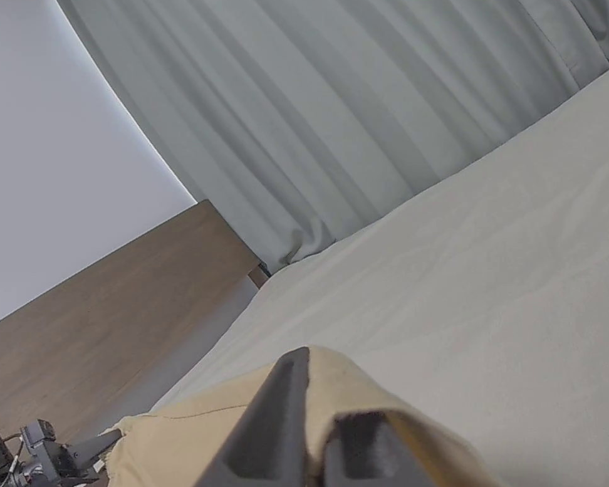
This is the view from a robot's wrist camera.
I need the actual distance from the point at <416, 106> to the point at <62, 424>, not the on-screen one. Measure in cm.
142.3
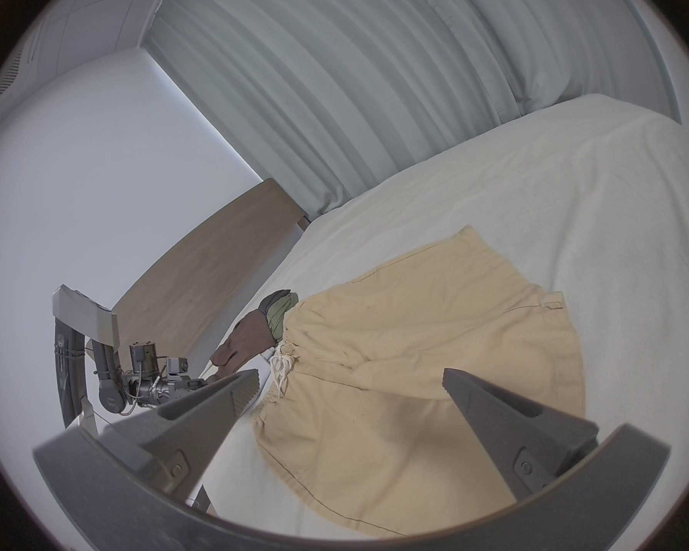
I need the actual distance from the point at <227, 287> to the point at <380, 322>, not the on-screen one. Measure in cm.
94.4
